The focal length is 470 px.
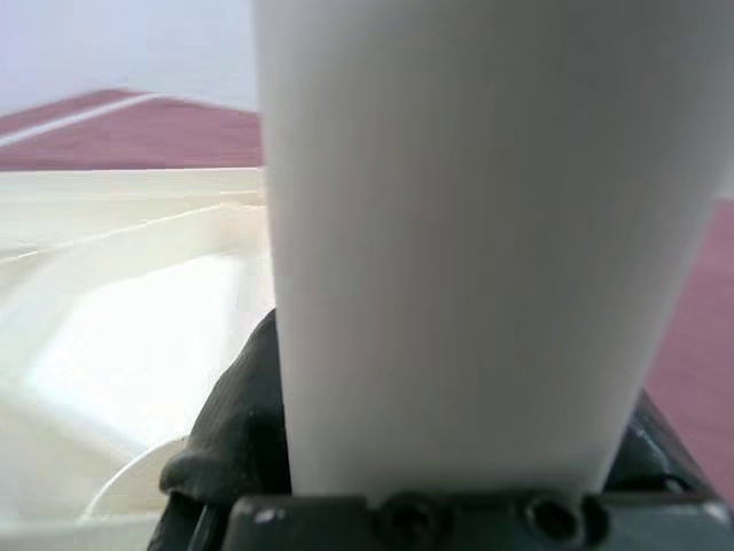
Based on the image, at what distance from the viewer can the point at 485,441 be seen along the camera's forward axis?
2.50 inches

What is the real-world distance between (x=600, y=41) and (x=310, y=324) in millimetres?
47

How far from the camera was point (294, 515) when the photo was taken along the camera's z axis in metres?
0.057

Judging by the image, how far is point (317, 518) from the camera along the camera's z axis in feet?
0.187

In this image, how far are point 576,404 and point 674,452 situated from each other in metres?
0.020

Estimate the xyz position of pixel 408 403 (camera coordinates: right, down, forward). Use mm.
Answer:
(6, 18, 62)

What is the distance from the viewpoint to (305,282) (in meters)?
0.063

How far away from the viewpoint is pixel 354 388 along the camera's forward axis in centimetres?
6.4

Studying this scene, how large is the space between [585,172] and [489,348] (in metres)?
0.023

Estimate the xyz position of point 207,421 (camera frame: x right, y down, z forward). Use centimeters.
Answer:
(-2.4, 2.4, 7.1)

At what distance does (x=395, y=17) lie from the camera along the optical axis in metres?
0.045

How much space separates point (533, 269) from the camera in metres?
0.053

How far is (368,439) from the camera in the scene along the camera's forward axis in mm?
67

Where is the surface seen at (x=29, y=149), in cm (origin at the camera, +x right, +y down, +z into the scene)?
(-28.1, -9.7, 38.8)

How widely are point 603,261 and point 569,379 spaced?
0.017 meters

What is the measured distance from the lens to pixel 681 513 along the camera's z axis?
0.056 metres

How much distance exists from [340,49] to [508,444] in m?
0.054
